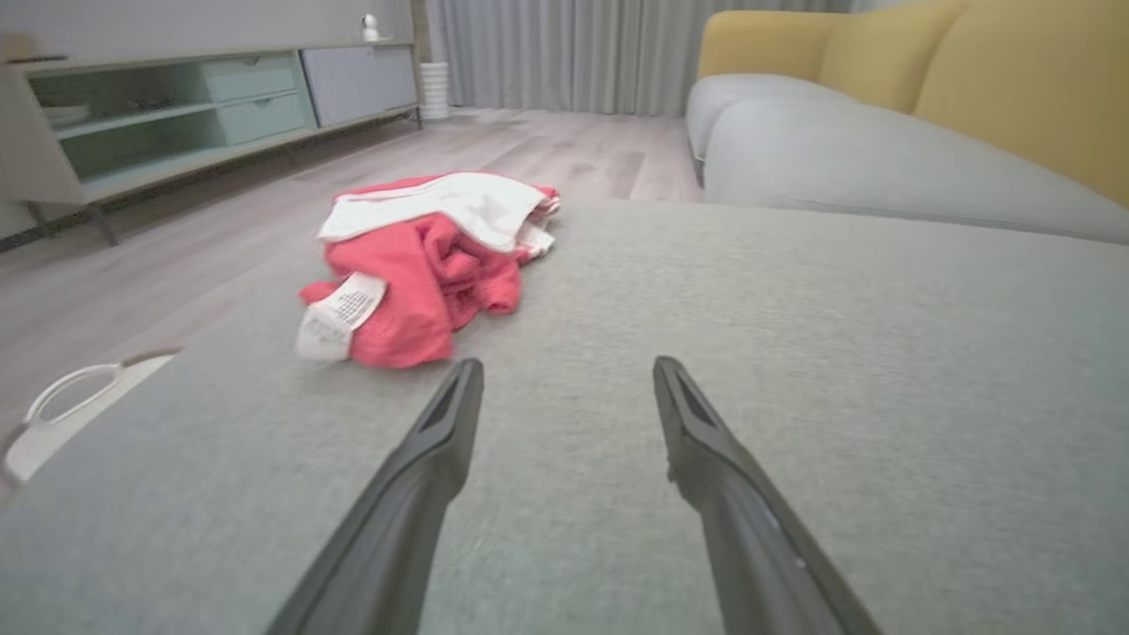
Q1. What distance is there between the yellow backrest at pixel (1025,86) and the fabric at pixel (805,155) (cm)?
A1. about 66.9cm

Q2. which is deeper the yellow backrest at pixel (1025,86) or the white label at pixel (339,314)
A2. the yellow backrest

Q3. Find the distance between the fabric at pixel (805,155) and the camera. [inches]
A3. about 27.9in

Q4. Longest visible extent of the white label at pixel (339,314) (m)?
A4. about 0.050m

